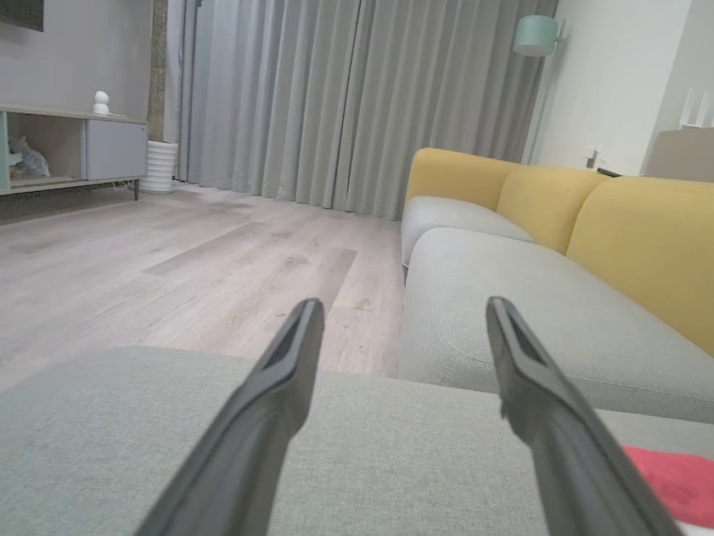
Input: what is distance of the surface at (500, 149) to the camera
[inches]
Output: Roughly 135.7in.
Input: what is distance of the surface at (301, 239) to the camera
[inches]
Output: Roughly 97.2in.
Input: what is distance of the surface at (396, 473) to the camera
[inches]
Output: Roughly 11.3in.
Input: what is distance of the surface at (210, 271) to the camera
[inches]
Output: Roughly 68.1in.
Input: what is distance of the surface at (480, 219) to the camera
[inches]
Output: Roughly 76.7in.
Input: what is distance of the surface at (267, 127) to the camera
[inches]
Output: Roughly 141.5in.
